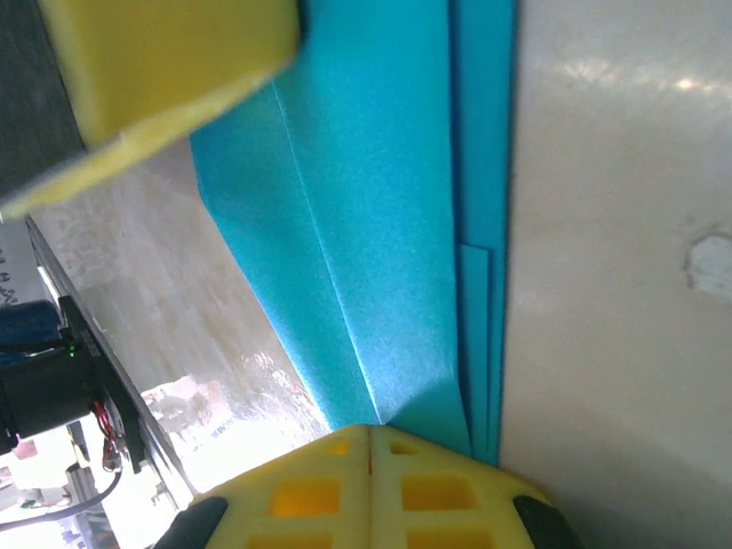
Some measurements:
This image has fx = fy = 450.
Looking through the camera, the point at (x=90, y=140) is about 0.060 m away.
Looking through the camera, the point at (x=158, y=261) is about 0.185 m away.
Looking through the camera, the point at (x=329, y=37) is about 0.071 m away.
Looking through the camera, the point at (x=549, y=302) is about 0.058 m away.
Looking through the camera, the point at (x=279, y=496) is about 0.069 m away.
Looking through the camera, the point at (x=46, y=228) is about 0.439 m away.
